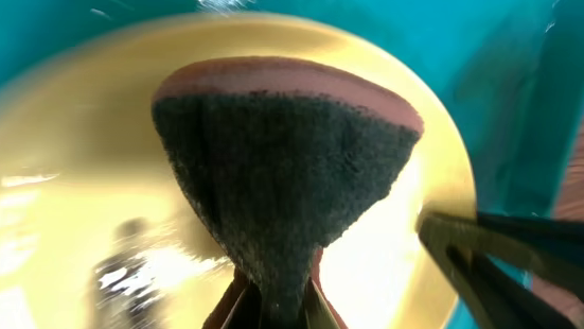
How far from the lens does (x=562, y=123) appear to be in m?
0.155

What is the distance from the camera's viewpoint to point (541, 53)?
15.0 cm

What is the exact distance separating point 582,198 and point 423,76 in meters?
0.136

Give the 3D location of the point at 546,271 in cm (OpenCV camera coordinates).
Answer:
(7.6, 3.2, 10.4)

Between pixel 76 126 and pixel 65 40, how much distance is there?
25 mm

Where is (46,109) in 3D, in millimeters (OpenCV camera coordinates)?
(-73, -16, 99)

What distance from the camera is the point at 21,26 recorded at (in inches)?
3.57

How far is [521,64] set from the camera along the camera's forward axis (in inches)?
5.87

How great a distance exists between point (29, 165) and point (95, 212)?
0.024m

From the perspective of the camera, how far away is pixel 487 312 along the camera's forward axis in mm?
124

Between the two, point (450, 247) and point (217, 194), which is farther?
point (450, 247)

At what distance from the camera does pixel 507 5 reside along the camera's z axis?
0.452ft

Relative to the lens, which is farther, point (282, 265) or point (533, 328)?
point (533, 328)

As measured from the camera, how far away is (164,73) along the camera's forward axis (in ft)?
0.358

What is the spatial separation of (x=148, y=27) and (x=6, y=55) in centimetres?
3.9

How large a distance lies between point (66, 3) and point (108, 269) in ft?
0.282

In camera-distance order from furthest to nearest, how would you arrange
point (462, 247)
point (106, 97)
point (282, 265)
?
point (462, 247) → point (106, 97) → point (282, 265)

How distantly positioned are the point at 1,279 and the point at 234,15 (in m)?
0.116

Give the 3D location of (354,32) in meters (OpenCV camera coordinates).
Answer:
(0.022, -0.046, 0.121)

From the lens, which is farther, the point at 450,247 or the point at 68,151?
the point at 450,247

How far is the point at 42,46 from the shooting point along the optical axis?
9.4 cm

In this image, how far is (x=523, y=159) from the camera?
16.5cm

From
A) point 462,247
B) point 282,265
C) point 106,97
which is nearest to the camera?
point 282,265
